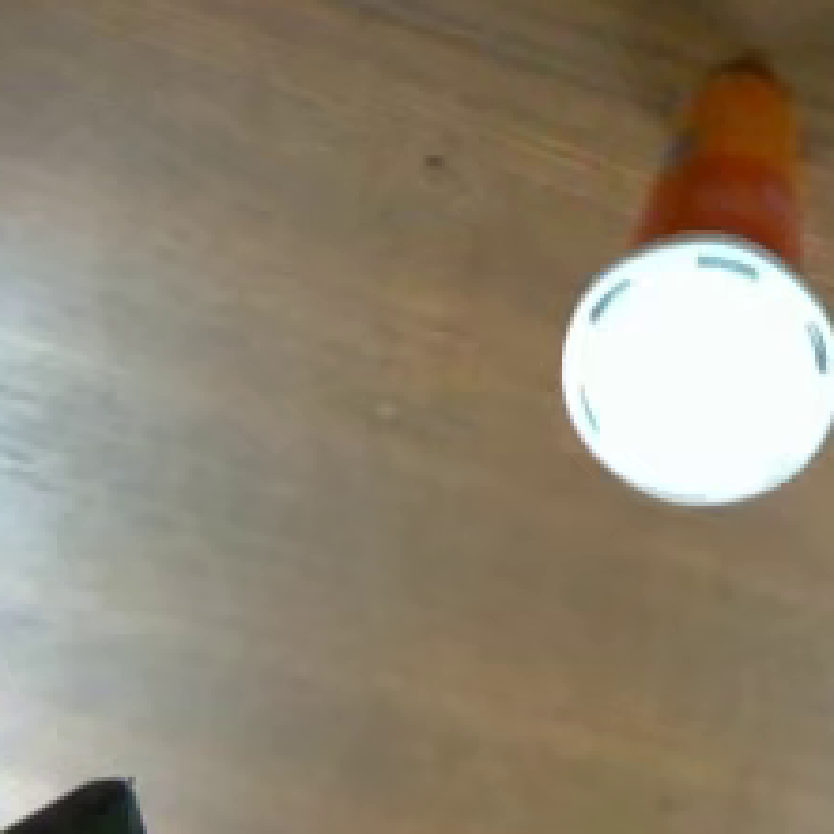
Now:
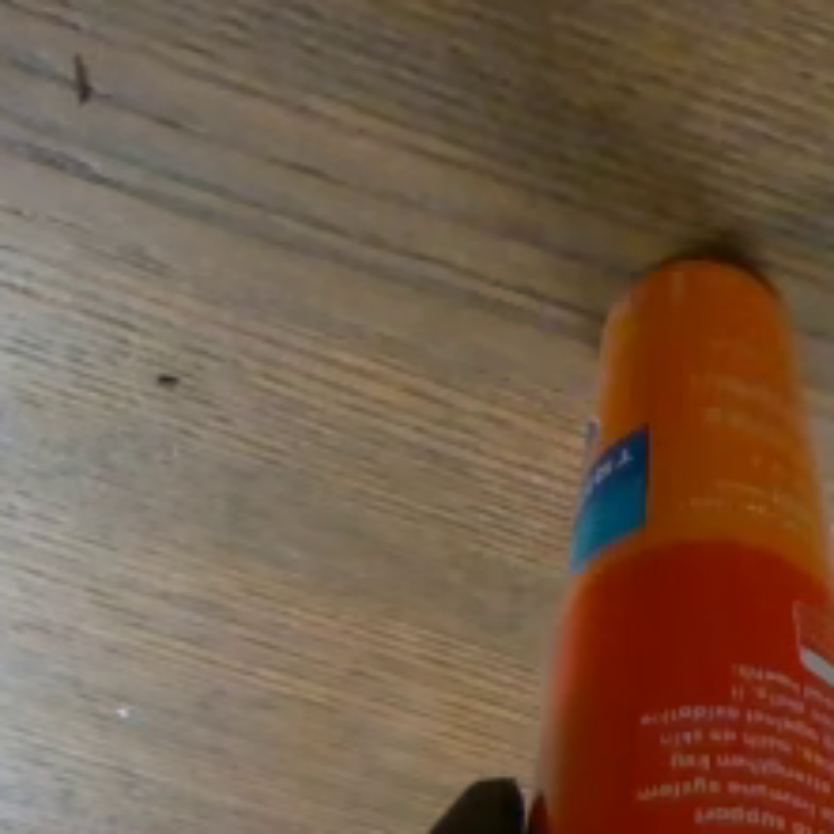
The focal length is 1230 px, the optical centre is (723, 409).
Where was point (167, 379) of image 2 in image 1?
[433, 160]
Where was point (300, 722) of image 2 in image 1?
[506, 416]
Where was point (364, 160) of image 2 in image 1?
[568, 6]
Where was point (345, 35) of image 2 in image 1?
out of view
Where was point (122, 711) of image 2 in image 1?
[385, 410]
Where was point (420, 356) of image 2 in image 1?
[599, 141]
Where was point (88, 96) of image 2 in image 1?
out of view
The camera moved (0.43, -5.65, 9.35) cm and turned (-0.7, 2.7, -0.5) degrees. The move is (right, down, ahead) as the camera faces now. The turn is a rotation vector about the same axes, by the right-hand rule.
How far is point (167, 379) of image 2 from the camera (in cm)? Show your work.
Same point in image 1: (433, 160)
Lens distortion: small
Without the rotation = (433, 160) rotated by (0.7, -2.7, 0.5) degrees = (373, 138)
Shift in y = 138 - 379 = -241 px
Pixels from centre = 138 - 409 = -271 px
Depth = (focal length · move down - pixels from centre · move ahead) / shift = (1230 · (-5.65) - (-271) · 9.35) / (-241) = (-6949.5 - (-2533.85)) / (-241) = -4415.65 / (-241) = 18.3 cm
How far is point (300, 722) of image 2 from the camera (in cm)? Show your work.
Same point in image 1: (506, 416)
Lens distortion: small
Without the rotation = (506, 416) rotated by (0.7, -2.7, 0.5) degrees = (446, 399)
Shift in y = 399 - 722 = -323 px
Pixels from centre = 399 - 409 = -10 px
Depth = (focal length · move down - pixels from centre · move ahead) / shift = (1230 · (-5.65) - (-10) · 9.35) / (-323) = (-6949.5 - (-93.5)) / (-323) = -6856 / (-323) = 21.2 cm
